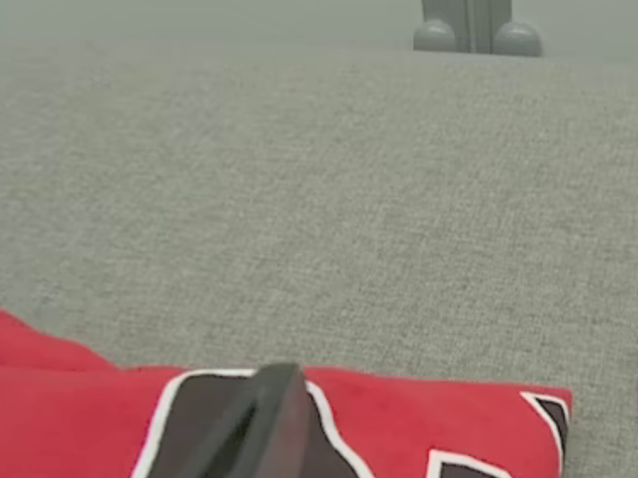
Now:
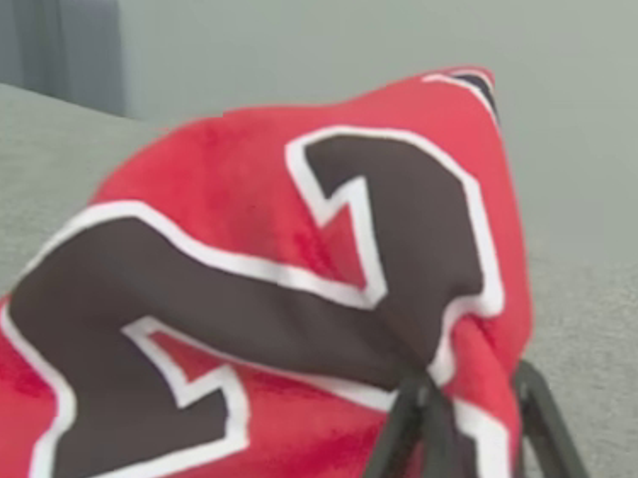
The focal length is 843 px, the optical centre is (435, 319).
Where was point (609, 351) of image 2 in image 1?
out of view
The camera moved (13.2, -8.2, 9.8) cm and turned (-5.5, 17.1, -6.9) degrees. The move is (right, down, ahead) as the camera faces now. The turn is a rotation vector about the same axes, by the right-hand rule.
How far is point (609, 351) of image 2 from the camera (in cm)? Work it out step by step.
In image 1: out of view, so can't triangulate
Estimated depth ~ 26.8 cm
